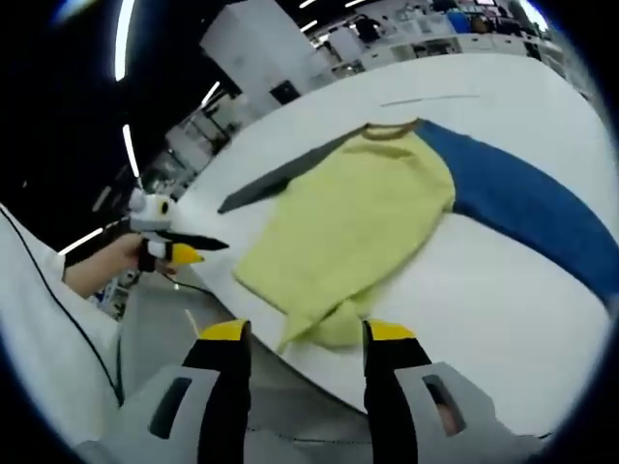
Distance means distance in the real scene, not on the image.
I'd like to know the distance between the spot at pixel column 407, row 72 and the spot at pixel column 372, row 132.
Answer:
Approximately 51 cm.
Of the spot at pixel column 278, row 60 and the spot at pixel column 243, row 89, which is a longer way from the camera?
Answer:
The spot at pixel column 243, row 89.
please estimate depth for the spot at pixel column 407, row 72
Answer:
Approximately 53 cm.
Depth reading at the spot at pixel column 309, row 60?
Answer:
Approximately 201 cm.
How far is the spot at pixel column 372, row 132 from me, looking through this camera?
Answer:
Approximately 36 cm.
